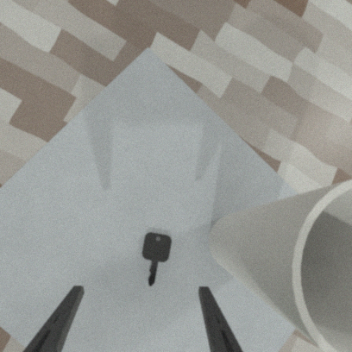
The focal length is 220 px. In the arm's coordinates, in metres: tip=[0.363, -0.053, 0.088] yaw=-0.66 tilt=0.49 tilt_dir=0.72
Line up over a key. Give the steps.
Key: pixel (155, 252)
Where the gripper would land: (139, 267)
Offset right in the image ≈ 0.013 m
Offset up in the image ≈ 0.013 m
Image right, in the arm's axes = (cos(yaw), sin(yaw)) = (cos(-0.66), sin(-0.66)) = (0.790, -0.613)
Image up, in the arm's axes = (-sin(yaw), cos(yaw)) = (0.613, 0.790)
Move = offset right × image right + offset up × image up = 0.013 × (0.790, -0.613) + 0.013 × (0.613, 0.790) = (0.018, 0.002) m
New position = tip + move = (0.363, -0.053) + (0.018, 0.002) = (0.381, -0.051) m
Distance to move = √(0.018² + 0.002²) = 0.018 m
Lined up already (within 0.02 m)? 0.018 < 0.02, so yes
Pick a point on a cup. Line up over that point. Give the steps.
Cup: pixel (332, 266)
Where the gripper would land: (139, 267)
Offset right in the image ≈ 0.106 m
Offset up in the image ≈ 0.012 m
Image right, in the arm's axes = (cos(yaw), sin(yaw)) = (cos(-0.66), sin(-0.66)) = (0.790, -0.613)
Image up, in the arm's axes = (-sin(yaw), cos(yaw)) = (0.613, 0.790)
Move = offset right × image right + offset up × image up = 0.106 × (0.790, -0.613) + 0.012 × (0.613, 0.790) = (0.091, -0.055) m
New position = tip + move = (0.363, -0.053) + (0.091, -0.055) = (0.454, -0.108) m
Distance to move = √(0.091² + (-0.055)²) = 0.106 m
Lined up already (within 0.02 m)? 0.106 ≥ 0.02, so no
